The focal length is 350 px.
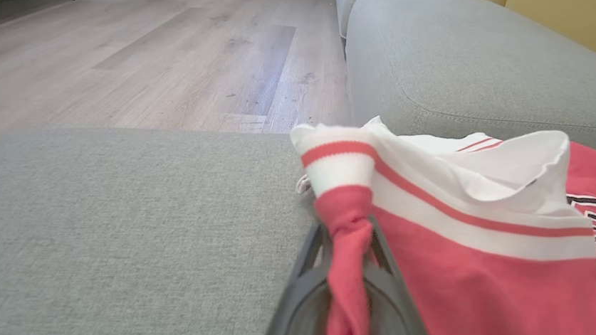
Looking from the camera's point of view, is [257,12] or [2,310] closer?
[2,310]

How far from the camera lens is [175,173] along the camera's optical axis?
266mm

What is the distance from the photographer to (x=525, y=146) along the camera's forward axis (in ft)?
0.440

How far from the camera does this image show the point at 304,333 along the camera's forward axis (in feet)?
0.207

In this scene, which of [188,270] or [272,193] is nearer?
[188,270]

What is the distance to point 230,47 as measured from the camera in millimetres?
1771

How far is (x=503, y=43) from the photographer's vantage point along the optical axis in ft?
2.138

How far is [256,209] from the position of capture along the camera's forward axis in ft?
0.736

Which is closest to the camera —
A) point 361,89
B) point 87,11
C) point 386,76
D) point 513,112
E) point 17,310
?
point 17,310

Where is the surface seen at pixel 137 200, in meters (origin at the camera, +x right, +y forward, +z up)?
(-0.102, 0.235, -0.022)

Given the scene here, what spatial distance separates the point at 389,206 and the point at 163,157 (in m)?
0.226

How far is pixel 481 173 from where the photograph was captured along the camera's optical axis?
136mm

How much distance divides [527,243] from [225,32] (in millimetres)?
2059

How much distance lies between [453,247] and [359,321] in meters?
0.059

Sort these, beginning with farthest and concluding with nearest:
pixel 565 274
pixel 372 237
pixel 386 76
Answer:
1. pixel 386 76
2. pixel 565 274
3. pixel 372 237

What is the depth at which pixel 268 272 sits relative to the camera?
0.589 feet

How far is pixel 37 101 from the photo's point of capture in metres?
1.217

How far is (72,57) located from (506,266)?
1.820 metres

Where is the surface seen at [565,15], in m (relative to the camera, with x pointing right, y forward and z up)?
(0.779, 0.942, 0.452)

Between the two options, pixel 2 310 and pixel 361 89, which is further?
pixel 361 89

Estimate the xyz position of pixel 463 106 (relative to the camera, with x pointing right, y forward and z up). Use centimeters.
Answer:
(23.4, 47.5, 8.8)

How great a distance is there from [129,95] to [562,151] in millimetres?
1339

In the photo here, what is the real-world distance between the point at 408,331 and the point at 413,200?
5.9 cm
